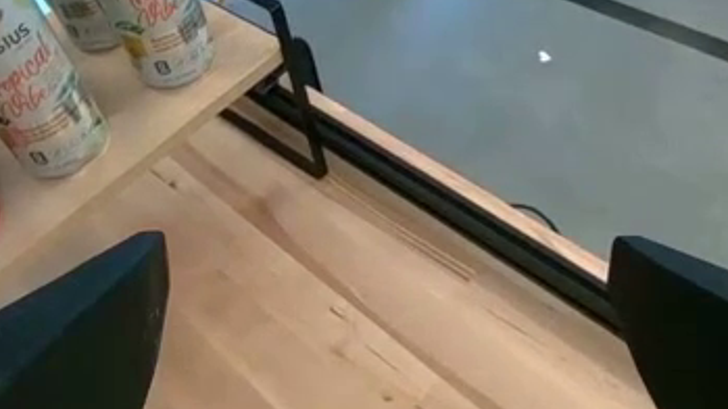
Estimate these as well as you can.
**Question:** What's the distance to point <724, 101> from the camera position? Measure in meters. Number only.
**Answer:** 1.69

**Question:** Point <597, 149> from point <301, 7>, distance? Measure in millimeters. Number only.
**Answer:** 1047

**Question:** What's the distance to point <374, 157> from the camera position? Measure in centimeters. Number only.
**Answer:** 57

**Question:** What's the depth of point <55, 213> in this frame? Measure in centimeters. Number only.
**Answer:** 39

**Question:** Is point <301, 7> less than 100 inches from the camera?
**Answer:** yes

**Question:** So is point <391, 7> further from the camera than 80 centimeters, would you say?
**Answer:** yes

